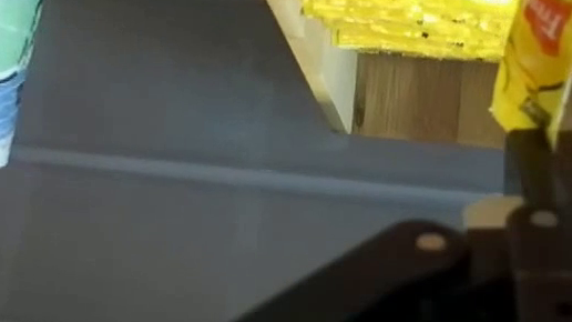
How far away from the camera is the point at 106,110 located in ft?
1.606

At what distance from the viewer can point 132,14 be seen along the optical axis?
483mm

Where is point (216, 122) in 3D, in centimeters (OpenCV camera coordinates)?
(-3.8, -2.2, 46.7)

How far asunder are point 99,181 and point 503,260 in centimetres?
39.7

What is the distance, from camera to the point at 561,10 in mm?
138

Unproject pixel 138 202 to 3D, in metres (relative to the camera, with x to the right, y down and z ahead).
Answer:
(-0.082, 0.023, 0.484)

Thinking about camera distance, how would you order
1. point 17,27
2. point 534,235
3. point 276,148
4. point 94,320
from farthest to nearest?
point 94,320 → point 276,148 → point 17,27 → point 534,235

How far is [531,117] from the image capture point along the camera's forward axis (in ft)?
0.524

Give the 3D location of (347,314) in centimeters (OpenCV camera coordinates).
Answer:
(0.8, 1.9, 10.5)

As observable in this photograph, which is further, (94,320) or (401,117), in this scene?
(94,320)

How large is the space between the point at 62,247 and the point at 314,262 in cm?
15.2

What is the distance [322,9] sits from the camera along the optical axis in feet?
0.949

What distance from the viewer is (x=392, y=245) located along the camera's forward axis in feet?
0.390

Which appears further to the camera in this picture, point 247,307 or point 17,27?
point 247,307

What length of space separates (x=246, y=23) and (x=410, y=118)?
140mm

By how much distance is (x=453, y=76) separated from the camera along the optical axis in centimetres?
35.0

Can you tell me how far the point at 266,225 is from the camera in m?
0.459

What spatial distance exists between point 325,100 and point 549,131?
18.9 centimetres

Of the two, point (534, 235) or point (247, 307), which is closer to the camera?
point (534, 235)

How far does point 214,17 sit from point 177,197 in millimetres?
104

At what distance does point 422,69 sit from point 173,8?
17.9cm

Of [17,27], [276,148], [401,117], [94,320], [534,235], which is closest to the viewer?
[534,235]

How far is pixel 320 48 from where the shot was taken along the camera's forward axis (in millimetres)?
318
